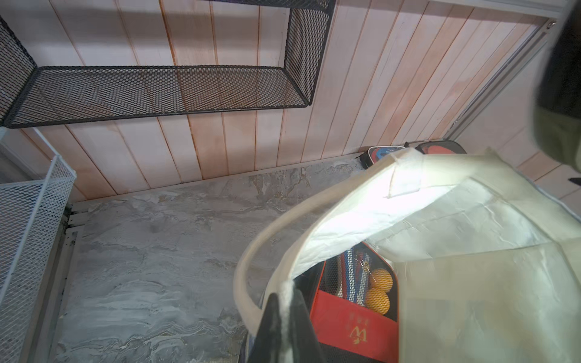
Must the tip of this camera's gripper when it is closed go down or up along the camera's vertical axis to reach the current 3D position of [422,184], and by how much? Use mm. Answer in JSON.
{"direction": "up", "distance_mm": 51}

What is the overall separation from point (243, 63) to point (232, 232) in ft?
0.998

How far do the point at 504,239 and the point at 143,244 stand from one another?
1.680 feet

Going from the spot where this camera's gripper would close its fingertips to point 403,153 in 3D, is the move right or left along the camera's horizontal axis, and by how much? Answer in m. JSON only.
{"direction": "right", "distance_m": 0.084}

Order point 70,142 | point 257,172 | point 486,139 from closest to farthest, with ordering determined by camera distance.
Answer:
point 70,142
point 257,172
point 486,139

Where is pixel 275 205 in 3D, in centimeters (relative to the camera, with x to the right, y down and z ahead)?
(-2.3, 4.4, 47.6)

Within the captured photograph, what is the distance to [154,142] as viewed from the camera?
40.6 centimetres

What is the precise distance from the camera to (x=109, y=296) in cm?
33.4

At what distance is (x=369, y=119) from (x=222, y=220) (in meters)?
0.461

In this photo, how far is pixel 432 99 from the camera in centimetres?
59.3

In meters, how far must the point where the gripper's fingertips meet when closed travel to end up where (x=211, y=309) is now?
0.312

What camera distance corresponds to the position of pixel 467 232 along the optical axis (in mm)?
196

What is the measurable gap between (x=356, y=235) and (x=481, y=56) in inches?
26.91

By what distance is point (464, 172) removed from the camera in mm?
160

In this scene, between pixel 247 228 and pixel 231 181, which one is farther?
pixel 231 181

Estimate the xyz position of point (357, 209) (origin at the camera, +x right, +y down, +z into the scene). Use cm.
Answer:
(5.3, 1.6, 14.8)

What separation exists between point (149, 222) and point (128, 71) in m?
0.261

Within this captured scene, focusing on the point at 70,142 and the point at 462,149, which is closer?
the point at 70,142

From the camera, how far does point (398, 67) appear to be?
47.3 cm

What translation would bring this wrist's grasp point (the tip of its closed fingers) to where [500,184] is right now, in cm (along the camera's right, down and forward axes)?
(17.0, -5.2, 6.5)

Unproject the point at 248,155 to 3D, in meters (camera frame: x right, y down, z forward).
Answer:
(-0.092, -0.070, 0.512)

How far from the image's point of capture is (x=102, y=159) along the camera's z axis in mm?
393

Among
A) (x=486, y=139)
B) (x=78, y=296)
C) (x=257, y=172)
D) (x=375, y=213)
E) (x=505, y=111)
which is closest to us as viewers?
(x=375, y=213)

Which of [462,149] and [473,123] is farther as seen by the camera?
[473,123]

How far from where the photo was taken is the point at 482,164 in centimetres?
16.1

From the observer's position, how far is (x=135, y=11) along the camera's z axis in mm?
267

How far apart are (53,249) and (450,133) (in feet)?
3.699
